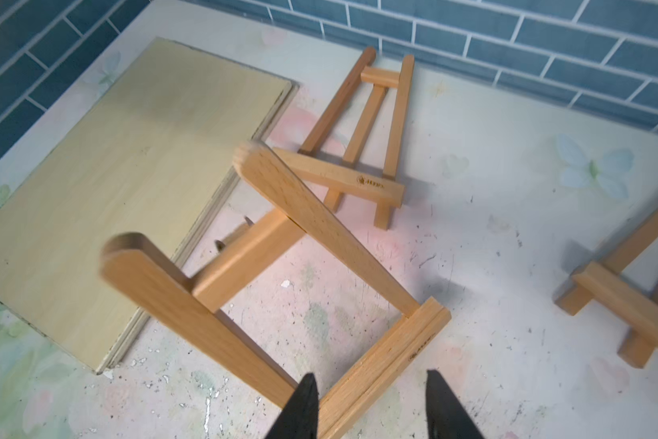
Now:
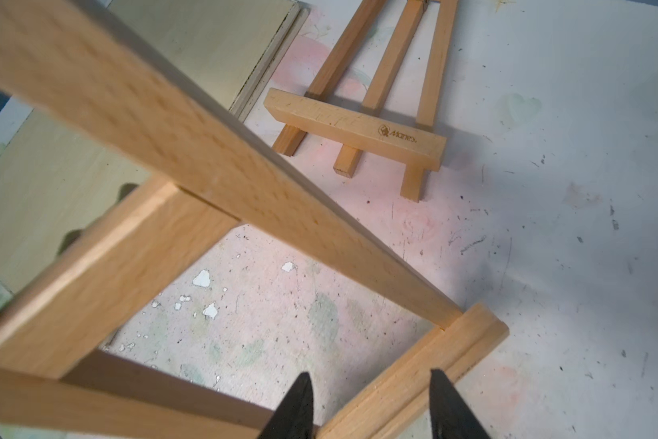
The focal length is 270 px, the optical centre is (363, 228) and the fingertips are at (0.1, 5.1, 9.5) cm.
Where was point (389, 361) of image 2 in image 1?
[369, 347]
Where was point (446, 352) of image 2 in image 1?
[410, 332]
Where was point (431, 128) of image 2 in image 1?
[394, 178]
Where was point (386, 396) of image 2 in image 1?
[369, 368]
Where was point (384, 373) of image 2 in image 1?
[367, 352]
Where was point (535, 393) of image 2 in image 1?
[474, 364]
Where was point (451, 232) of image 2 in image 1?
[411, 252]
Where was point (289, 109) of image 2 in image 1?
[289, 163]
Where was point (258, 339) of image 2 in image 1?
[262, 344]
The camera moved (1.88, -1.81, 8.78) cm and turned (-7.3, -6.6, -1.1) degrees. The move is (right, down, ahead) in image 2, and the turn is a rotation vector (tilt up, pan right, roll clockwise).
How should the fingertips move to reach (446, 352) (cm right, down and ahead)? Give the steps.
In image 1: (410, 332)
Lens distortion: small
With the camera's turn undone = (410, 332) rotated by (7.3, 6.6, 1.1) degrees = (439, 297)
Disparity in y = 297 - 352 = -55 px
Pixels from centre = 297 - 228 = 69 px
Depth = (focal length × move down - pixels from centre × move ahead) / disparity = (270 × (-1.81) - 69 × 8.78) / (-55) = (-488.7 - 605.82) / (-55) = -1094.52 / (-55) = 19.9 cm
Right of the camera ≈ 6.1 cm
Down from the camera ≈ 8.5 cm
Offset = (right, down, depth) - fingertips = (6.1, 8.5, 19.9) - (0.1, 5.1, 9.5) = (6.0, 3.4, 10.4) cm
Between the fingers? no
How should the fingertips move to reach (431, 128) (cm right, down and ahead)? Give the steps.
In image 1: (394, 178)
Lens distortion: small, but non-square pixels can throw off triangulation
Depth ≈ 26.8 cm
Right of the camera ≈ 6.7 cm
Down from the camera ≈ -9.3 cm
Offset = (right, down, depth) - fingertips = (6.7, -9.3, 26.8) - (0.1, 5.1, 9.5) = (6.6, -14.4, 17.3) cm
Between the fingers? no
